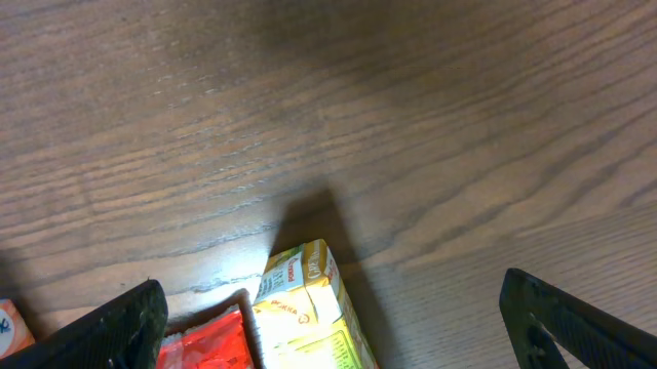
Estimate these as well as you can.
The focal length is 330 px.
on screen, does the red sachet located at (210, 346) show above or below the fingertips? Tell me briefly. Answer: The red sachet located at (210, 346) appears below the fingertips in the 2D image.
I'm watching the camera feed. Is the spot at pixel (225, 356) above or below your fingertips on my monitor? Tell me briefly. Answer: In the 2D image, the spot at pixel (225, 356) is below the fingertips.
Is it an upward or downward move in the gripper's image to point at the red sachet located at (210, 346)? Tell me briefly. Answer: Direction: down.
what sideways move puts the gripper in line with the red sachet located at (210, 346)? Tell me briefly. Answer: Estimate: 6.6 cm left.
